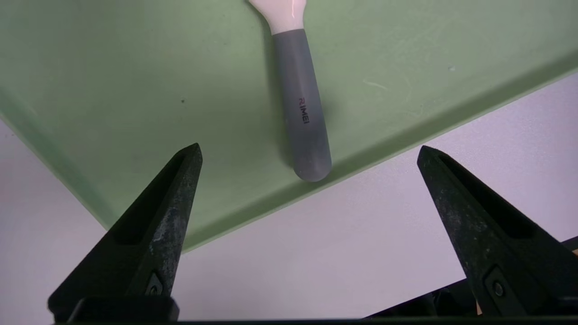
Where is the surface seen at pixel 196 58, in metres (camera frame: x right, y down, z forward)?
(-0.053, -0.061, 0.165)

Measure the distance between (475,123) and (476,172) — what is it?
36 millimetres

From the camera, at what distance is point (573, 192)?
208 mm

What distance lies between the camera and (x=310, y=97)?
0.158 metres

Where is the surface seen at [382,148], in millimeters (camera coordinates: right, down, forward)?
(61, -10, 187)

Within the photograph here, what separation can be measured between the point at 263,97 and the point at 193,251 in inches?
5.03

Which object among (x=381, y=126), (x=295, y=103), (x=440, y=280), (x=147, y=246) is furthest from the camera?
(x=440, y=280)

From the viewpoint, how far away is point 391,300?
0.245m

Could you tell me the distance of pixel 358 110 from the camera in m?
0.179

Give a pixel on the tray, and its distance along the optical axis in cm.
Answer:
(112, 112), 17.5 cm

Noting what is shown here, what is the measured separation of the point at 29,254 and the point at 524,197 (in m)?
0.368

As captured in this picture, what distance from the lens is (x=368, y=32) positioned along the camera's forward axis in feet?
0.533

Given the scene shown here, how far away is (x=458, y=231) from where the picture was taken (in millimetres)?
96

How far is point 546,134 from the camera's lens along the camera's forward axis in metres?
0.190

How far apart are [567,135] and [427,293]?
154 millimetres

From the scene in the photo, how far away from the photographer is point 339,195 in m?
0.204

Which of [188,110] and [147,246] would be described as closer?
[147,246]

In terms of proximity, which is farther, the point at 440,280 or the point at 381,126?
the point at 440,280
